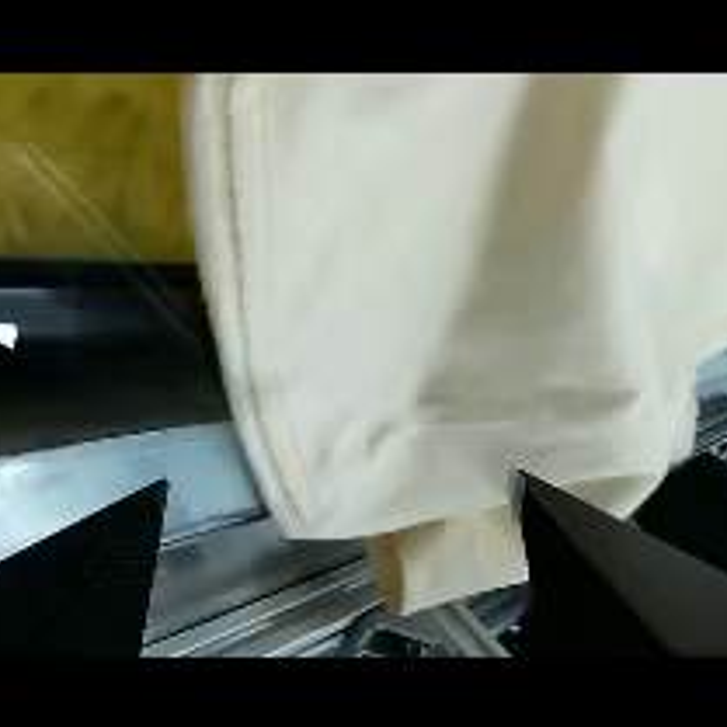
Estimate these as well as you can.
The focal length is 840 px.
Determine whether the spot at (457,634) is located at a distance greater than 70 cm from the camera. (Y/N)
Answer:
N.
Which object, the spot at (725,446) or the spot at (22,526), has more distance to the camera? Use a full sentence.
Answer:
Measured from the camera, the farther of the spot at (725,446) and the spot at (22,526) is the spot at (725,446).
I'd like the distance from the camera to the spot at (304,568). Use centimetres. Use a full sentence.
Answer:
The spot at (304,568) appears at a camera distance of 29.0 cm.
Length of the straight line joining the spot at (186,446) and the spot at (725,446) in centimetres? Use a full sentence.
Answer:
The distance of the spot at (186,446) from the spot at (725,446) is about 61.2 cm.
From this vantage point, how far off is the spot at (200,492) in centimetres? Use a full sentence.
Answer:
The depth of the spot at (200,492) is 20.5 cm.
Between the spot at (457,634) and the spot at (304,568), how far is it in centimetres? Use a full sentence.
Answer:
The vector from the spot at (304,568) to the spot at (457,634) has a length of 6.7 cm.
